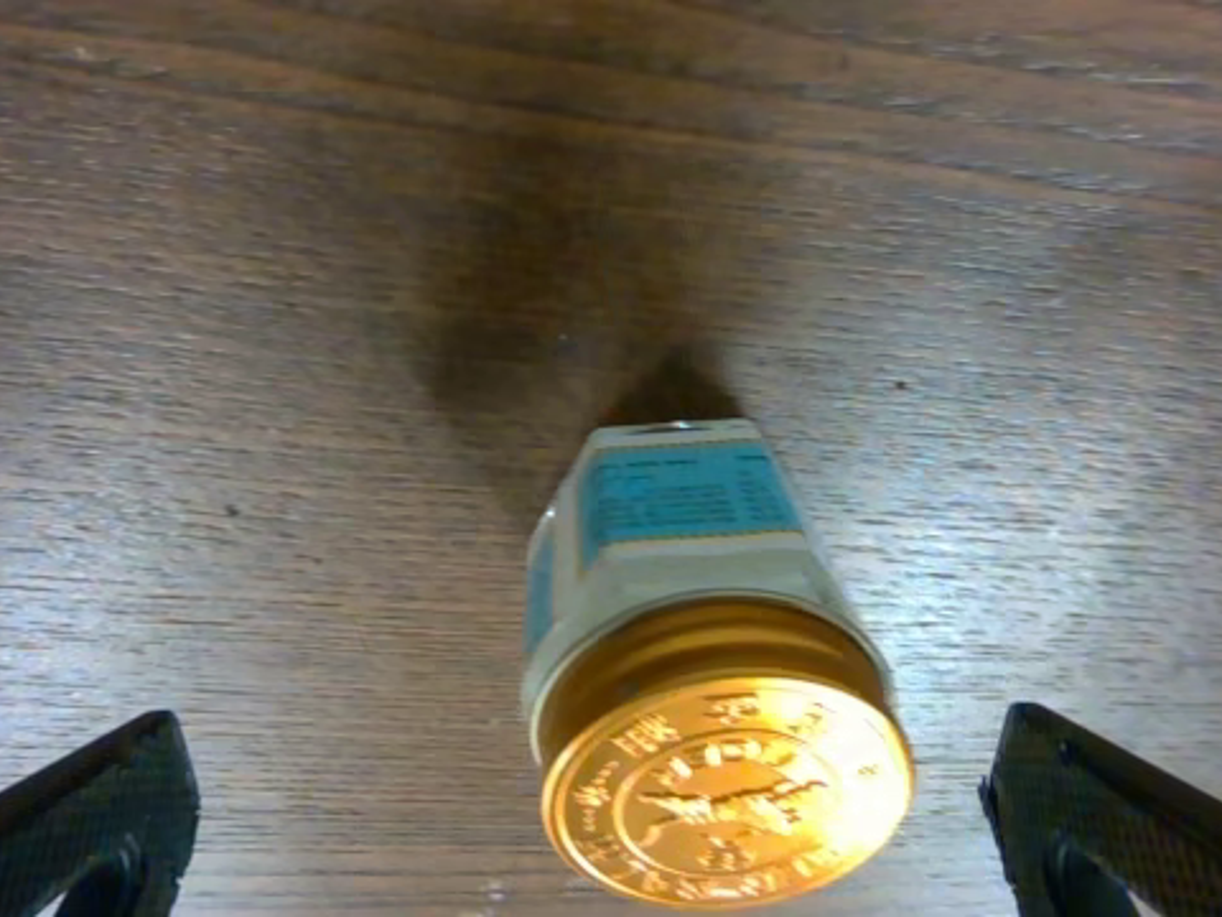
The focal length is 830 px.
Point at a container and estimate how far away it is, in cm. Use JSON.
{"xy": [719, 750], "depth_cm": 8.1}
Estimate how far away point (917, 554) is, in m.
0.136
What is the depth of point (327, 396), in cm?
11.8
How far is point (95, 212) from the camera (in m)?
0.104
